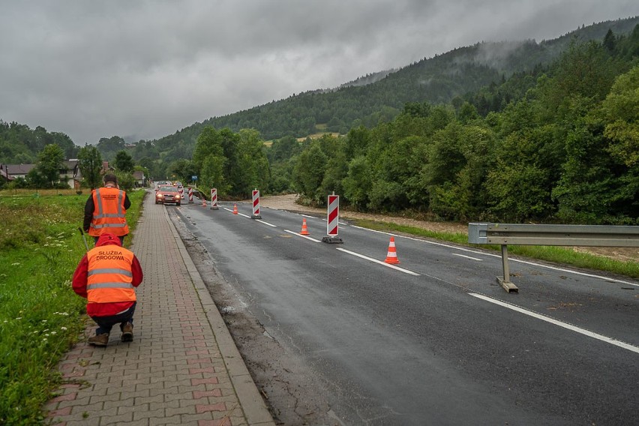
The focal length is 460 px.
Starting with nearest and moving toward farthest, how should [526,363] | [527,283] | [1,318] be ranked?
[526,363], [1,318], [527,283]

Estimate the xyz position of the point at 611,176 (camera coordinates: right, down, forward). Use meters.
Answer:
(13.90, -1.73, 21.72)

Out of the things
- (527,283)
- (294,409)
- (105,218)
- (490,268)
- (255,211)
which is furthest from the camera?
(255,211)

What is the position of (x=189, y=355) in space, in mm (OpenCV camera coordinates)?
(-1333, 1464, 4676)

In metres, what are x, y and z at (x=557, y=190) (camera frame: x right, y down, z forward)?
(12.03, -1.16, 23.05)

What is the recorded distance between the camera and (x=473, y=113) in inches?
2987

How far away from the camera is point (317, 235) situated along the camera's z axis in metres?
16.9

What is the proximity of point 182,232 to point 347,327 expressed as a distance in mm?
12796

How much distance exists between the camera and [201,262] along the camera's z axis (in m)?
11.0

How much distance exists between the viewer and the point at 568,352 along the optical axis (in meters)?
4.83

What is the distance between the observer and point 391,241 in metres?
11.0

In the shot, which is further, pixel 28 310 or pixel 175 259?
pixel 175 259

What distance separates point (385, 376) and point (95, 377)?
2669mm

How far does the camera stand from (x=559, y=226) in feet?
25.8

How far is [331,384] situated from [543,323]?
3.23 m

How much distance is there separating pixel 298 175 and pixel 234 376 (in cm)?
4928

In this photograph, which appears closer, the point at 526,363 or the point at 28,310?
the point at 526,363

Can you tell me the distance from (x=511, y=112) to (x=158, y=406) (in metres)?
30.3

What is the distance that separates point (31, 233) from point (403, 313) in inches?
467

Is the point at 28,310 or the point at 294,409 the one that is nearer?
the point at 294,409

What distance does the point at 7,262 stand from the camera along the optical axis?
10.2 metres

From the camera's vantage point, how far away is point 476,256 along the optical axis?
1234cm

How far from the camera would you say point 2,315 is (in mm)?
5750
